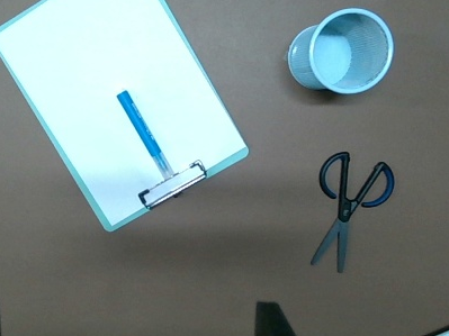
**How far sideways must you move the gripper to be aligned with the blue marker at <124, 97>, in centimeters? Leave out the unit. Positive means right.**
-3

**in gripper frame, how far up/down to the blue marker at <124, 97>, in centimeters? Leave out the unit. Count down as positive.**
-9

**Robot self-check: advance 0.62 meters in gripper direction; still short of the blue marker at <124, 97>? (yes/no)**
No

